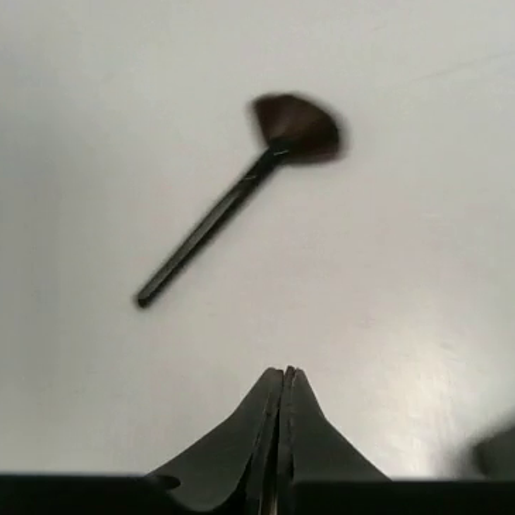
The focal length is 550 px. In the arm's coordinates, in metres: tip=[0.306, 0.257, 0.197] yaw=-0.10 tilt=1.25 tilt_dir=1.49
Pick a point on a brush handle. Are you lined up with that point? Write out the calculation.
Brush handle: at (227, 206)
Going straight down, the gripper lands at: (312, 459)
Error right in the picture ≈ -0.056 m
Error up in the picture ≈ 0.161 m
Picture right, in the arm's axes = (cos(yaw), sin(yaw)) = (cos(-0.10), sin(-0.10)) = (0.995, -0.100)
Picture up, in the arm's axes = (-sin(yaw), cos(yaw)) = (0.100, 0.995)
Move = error right × picture right + error up × picture up = -0.056 × (0.995, -0.100) + 0.161 × (0.100, 0.995) = (-0.040, 0.166) m
Target = tip + move = (0.306, 0.257) + (-0.040, 0.166) = (0.266, 0.423) m
Length of the move = √((-0.040)² + 0.166²) = 0.171 m
Lined up (within 0.02 m)? 0.171 ≥ 0.02, so no
